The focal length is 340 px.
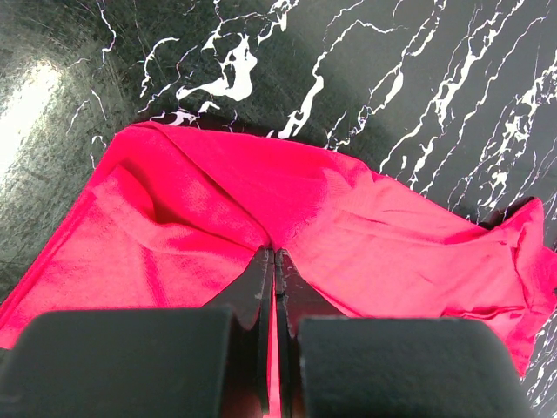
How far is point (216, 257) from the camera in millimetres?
241

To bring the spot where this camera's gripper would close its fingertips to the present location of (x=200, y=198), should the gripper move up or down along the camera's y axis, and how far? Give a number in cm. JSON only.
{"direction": "up", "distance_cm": 2.8}

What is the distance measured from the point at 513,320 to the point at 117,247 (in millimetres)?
486

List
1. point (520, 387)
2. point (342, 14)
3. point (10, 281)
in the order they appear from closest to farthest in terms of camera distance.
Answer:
1. point (520, 387)
2. point (10, 281)
3. point (342, 14)

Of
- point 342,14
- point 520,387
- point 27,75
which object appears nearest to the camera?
point 520,387

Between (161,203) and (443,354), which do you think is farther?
(161,203)

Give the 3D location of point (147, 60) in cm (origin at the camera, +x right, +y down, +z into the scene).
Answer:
(-7.7, -8.8, 19.5)

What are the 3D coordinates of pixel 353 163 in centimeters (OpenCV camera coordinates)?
(5.8, -3.8, 26.7)

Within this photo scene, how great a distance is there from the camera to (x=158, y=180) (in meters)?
0.211

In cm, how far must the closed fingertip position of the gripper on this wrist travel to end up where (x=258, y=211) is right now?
9.4

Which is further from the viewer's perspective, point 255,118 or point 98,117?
point 255,118

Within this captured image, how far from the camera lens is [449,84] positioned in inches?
11.43

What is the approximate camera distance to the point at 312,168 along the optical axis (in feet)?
0.815

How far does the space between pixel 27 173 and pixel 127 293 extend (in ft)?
0.311

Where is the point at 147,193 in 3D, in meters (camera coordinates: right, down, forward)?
(-0.082, -0.011, 0.209)

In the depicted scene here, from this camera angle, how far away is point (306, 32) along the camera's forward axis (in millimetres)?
227

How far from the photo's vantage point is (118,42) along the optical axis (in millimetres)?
187

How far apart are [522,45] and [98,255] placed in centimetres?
39.8

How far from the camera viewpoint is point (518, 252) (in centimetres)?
39.8

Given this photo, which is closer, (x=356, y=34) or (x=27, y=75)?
(x=27, y=75)

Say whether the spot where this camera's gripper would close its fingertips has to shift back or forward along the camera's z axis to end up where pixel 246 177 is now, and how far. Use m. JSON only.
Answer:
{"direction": "forward", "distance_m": 0.077}

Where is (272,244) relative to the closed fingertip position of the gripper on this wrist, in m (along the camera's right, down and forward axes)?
(-0.003, 0.005, 0.109)

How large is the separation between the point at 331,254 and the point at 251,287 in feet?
0.680

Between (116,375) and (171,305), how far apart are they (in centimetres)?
23.0

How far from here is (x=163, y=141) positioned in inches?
8.00

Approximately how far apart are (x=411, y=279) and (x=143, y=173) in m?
0.278

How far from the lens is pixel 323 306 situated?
0.084m
